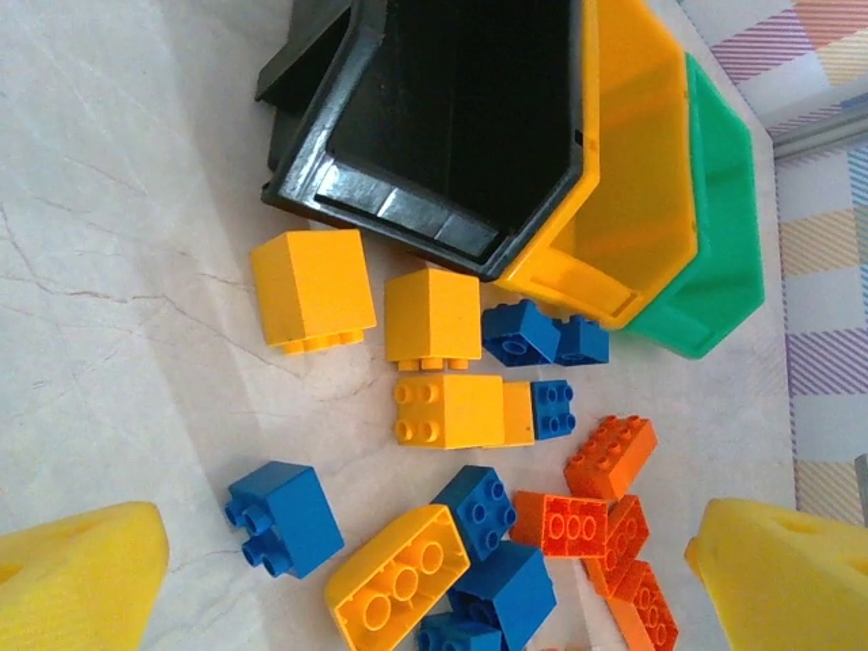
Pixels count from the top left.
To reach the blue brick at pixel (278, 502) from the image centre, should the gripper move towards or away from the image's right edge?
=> Away from.
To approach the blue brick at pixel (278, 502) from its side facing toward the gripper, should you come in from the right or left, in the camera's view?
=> Right.
